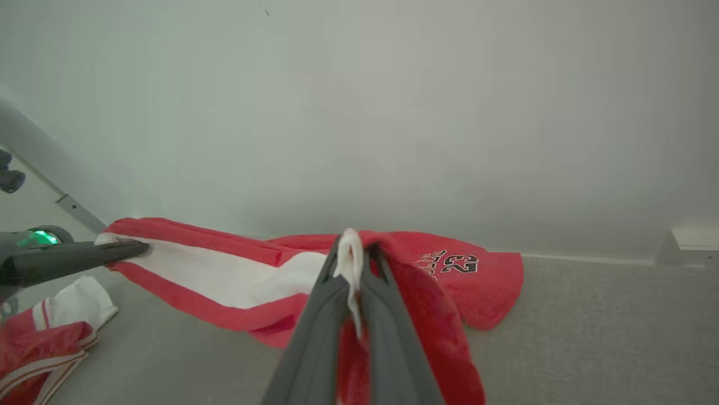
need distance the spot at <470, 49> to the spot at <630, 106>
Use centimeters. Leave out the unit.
18
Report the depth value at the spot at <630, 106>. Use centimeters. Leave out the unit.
29
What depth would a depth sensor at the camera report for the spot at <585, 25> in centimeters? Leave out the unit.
26
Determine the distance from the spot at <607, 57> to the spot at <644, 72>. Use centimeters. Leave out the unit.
4
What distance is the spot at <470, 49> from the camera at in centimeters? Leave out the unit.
30
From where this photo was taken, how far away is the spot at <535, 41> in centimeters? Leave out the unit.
28
